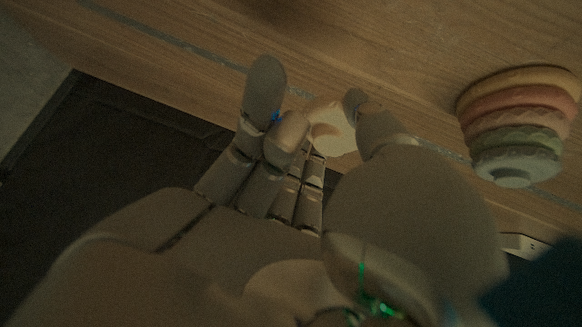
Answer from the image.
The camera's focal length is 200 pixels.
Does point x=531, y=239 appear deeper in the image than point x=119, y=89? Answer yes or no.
Yes.

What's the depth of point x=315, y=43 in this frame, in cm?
About 23.7 centimeters.

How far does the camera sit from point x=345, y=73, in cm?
About 26.3 centimeters.

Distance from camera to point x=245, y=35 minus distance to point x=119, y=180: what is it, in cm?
About -20.6 centimeters.

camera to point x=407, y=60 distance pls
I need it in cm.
About 22.2 centimeters.

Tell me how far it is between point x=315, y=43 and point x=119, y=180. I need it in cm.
About 50.5 centimeters.

